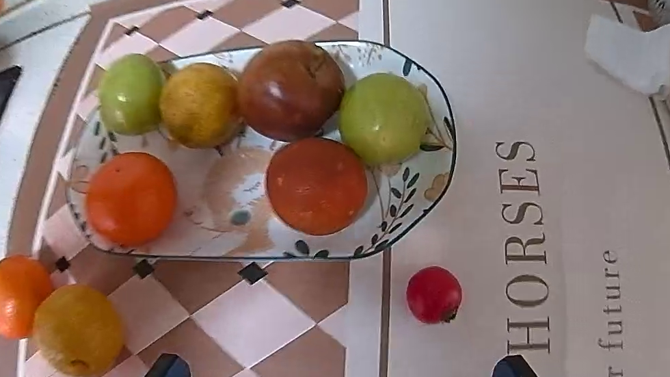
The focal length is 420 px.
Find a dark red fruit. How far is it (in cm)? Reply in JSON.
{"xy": [435, 297], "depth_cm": 22.5}
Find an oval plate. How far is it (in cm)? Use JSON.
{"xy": [223, 216], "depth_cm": 27.0}
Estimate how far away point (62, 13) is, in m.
0.37
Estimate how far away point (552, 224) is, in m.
0.25
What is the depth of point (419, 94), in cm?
22.8
